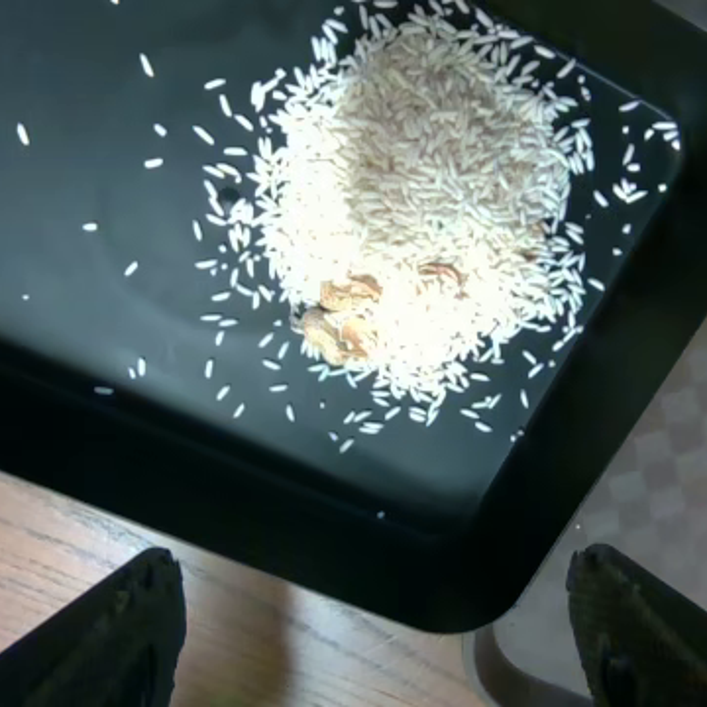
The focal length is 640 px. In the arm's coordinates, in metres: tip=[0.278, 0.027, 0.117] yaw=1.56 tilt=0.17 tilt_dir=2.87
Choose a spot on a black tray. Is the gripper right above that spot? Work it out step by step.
Black tray: pixel (413, 527)
Going straight down, the gripper lands at: (353, 348)
Error right in the image ≈ 0.023 m
Error up in the image ≈ -0.071 m
Image right, in the arm's axes = (cos(yaw), sin(yaw)) = (cos(1.56), sin(1.56)) = (0.011, 1.000)
Image up, in the arm's axes = (-sin(yaw), cos(yaw)) = (-1.000, 0.011)
Move = error right × image right + error up × image up = 0.023 × (0.011, 1.000) + (-0.071) × (-1.000, 0.011) = (0.071, 0.022) m
New position = tip + move = (0.278, 0.027) + (0.071, 0.022) = (0.349, 0.049) m
Distance to move = √(0.071² + 0.022²) = 0.074 m
Lined up (within 0.02 m)? 0.074 ≥ 0.02, so no
